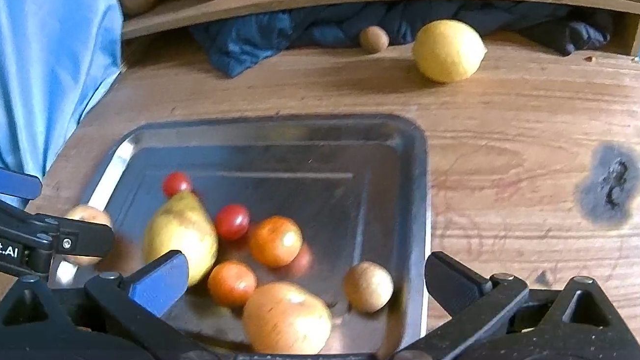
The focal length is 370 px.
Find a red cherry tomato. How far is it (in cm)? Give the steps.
Pixel: (232, 221)
Endpoints: (232, 204), (232, 240)
Apparent size = 240 - 204 = 36 px
Actual size ≈ 2.6 cm
Distance = focal length * actual size / apparent size = 370 * 2.6 / 36 = 26.7 cm
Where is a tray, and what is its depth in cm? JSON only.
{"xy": [349, 179], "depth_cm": 27.6}
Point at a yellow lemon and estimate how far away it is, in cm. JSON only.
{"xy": [450, 51], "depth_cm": 27.6}
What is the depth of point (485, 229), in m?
0.225
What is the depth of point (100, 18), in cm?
38.3
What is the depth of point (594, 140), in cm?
23.5
